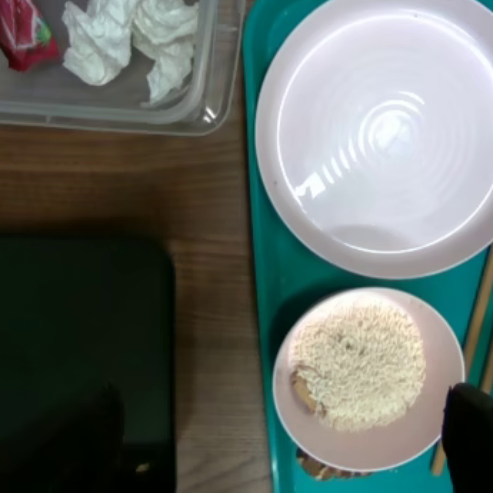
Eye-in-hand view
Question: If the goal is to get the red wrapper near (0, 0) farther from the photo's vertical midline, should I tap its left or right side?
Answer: right

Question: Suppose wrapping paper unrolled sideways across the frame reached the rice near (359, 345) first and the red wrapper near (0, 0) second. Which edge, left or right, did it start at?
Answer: right

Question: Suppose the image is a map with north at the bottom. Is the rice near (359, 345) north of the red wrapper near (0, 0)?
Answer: yes

